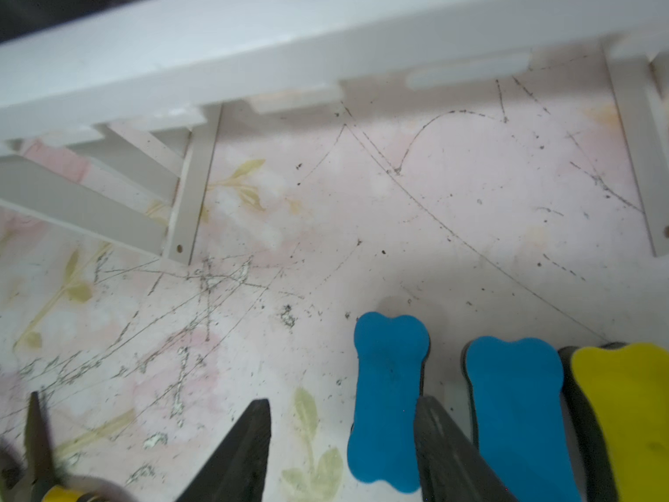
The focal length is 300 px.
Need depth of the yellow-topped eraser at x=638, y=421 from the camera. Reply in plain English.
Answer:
Its depth is about 11.3 cm.
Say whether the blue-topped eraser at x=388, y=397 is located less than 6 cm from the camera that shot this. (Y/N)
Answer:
N
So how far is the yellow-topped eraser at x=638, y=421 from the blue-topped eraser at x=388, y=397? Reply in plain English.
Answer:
Roughly 9.7 cm in a straight line.
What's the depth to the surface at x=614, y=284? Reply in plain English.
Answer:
I'd say 14.4 cm.
